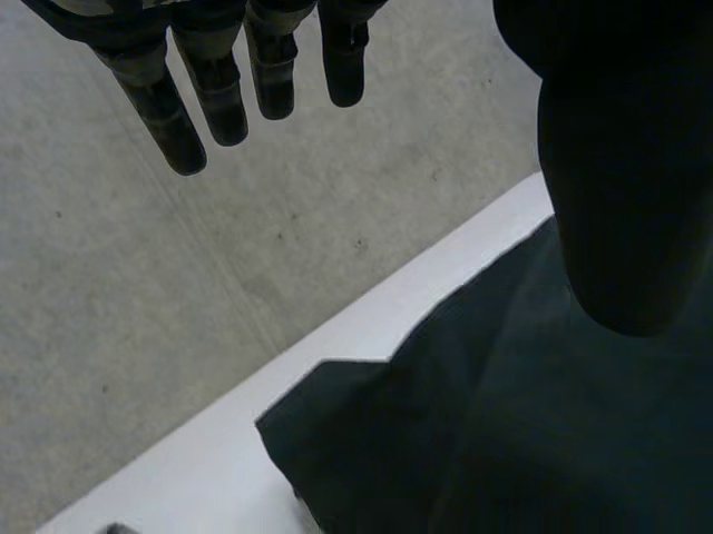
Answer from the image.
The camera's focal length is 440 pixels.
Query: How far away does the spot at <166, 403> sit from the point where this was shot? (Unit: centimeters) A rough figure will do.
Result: 59cm
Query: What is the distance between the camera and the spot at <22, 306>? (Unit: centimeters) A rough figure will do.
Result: 53cm
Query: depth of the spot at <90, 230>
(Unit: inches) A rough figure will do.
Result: 22in
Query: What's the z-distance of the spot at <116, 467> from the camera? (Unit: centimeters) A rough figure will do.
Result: 56cm
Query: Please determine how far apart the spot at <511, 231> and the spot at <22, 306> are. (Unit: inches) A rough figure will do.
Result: 25in
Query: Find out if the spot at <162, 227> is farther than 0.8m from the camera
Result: No
